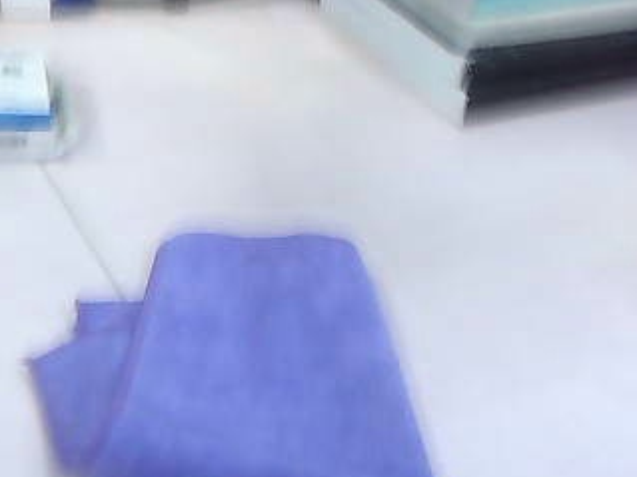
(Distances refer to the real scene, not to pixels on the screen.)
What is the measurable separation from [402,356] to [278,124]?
0.23 metres

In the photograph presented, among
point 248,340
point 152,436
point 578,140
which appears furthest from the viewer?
point 578,140

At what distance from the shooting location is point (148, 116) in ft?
2.06

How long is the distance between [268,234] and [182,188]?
3.15 inches

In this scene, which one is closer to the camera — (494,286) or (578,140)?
(494,286)

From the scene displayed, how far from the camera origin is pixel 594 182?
0.69 meters

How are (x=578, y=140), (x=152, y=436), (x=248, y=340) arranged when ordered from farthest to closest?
(x=578, y=140) > (x=248, y=340) > (x=152, y=436)

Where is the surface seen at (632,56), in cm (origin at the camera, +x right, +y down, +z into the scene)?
(27.0, -15.8, 79.6)

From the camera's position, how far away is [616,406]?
1.672ft

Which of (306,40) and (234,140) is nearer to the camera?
(234,140)

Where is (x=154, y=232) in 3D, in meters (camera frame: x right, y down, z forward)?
(-0.097, -0.003, 0.535)

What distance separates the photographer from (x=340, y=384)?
456mm

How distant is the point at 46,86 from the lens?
0.59 meters

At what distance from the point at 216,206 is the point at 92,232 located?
8.3 cm

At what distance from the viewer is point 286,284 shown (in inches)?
19.62

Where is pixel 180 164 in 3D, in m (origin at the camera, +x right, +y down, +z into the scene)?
(-0.091, -0.049, 0.595)

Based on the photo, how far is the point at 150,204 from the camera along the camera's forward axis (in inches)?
21.82

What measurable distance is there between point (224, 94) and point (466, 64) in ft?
0.61

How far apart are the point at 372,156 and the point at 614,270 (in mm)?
176

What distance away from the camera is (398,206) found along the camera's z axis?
0.61 meters

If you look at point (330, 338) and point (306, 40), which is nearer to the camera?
point (330, 338)

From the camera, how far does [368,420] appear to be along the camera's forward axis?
17.42 inches

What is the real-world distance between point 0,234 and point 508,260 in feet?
1.03
